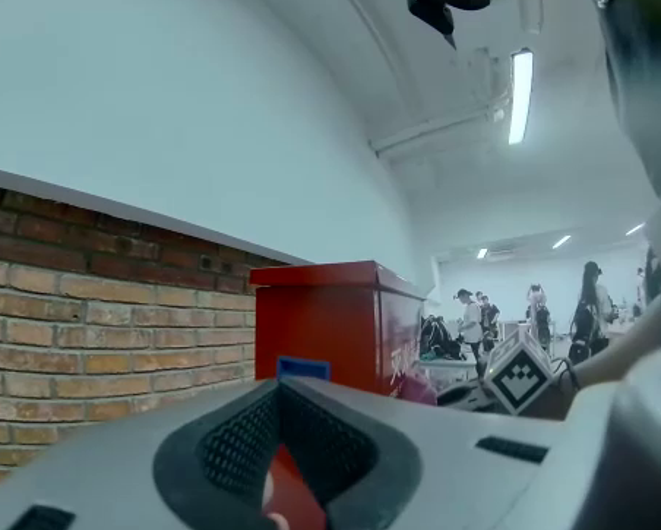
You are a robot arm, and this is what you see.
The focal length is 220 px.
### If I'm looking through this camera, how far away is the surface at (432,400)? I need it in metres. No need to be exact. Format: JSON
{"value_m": 0.29}

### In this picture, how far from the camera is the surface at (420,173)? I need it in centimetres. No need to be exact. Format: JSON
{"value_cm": 290}

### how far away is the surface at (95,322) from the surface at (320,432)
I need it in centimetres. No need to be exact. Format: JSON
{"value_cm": 57}

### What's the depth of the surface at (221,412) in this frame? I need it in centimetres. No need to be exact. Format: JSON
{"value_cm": 7}

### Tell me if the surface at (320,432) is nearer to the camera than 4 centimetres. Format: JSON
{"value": false}

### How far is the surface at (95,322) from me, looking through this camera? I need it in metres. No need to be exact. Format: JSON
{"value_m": 0.31}

